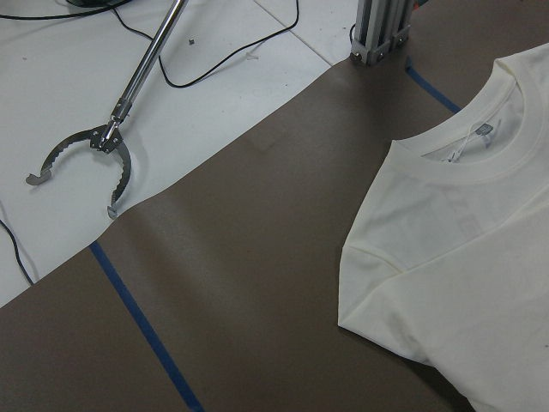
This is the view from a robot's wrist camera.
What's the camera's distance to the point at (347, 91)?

466 mm

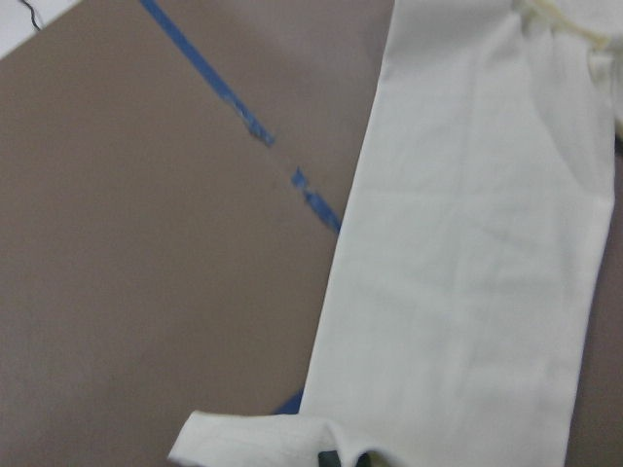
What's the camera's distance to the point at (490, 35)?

320 mm

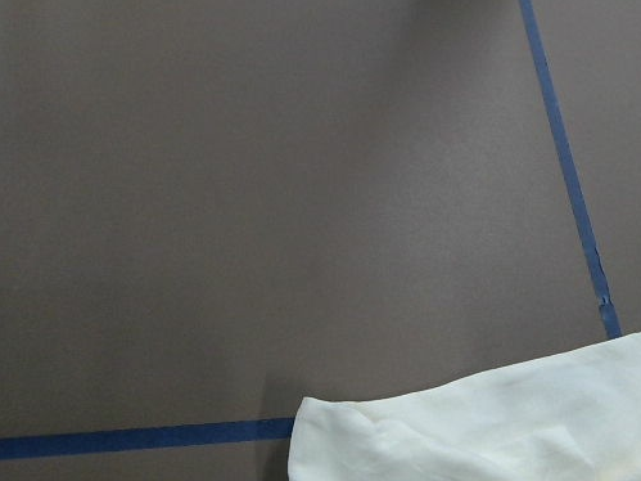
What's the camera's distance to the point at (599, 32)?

444 mm

